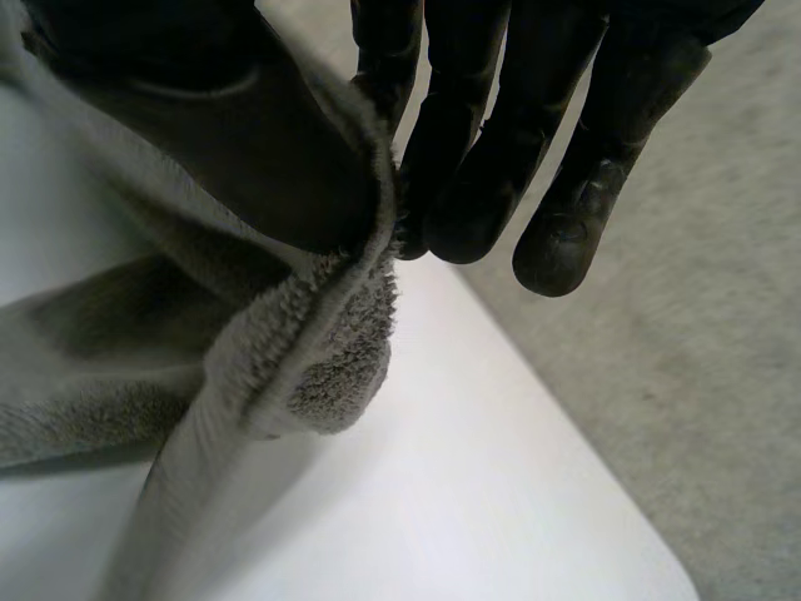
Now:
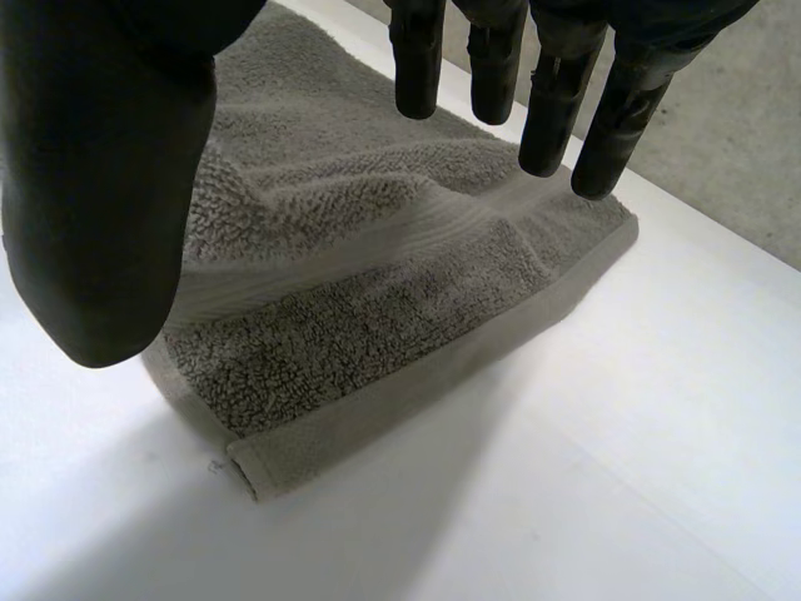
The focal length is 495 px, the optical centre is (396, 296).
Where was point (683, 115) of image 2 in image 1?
[549, 301]
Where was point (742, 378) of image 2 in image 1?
[475, 573]
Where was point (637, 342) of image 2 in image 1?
[394, 527]
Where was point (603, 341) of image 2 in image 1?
[361, 522]
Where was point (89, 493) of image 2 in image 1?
out of view
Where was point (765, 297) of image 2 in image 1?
[550, 485]
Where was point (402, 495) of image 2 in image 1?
out of view
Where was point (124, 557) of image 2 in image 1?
out of view
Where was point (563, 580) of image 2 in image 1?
out of view
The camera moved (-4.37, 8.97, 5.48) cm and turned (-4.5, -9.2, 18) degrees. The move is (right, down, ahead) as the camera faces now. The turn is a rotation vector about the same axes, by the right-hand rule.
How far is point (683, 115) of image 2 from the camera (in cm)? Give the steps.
In image 1: (549, 301)
Lens distortion: small
Corrected for the turn = (549, 301) rotated by (4.5, 9.2, -18) degrees = (629, 198)
Disparity in y = 198 - 115 = 83 px
Pixels from centre = 198 - 296 = -98 px
Depth = (focal length * move down - pixels from centre * move ahead) / disparity = (495 * 8.97 - (-98) * 5.48) / 83 = (4440.15 - (-537.04)) / 83 = 4977.19 / 83 = 60.0 cm
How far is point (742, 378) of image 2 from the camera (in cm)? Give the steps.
In image 1: (475, 573)
Lens distortion: small
Corrected for the turn = (475, 573) rotated by (4.5, 9.2, -18) degrees = (632, 487)
Disparity in x = 632 - 742 = -110 px
Pixels from centre = 632 - 396 = 236 px
Depth = (focal length * move right - pixels from centre * move ahead) / disparity = (495 * (-4.37) - 236 * 5.48) / (-110) = (-2163.15 - 1293.28) / (-110) = -3456.43 / (-110) = 31.4 cm
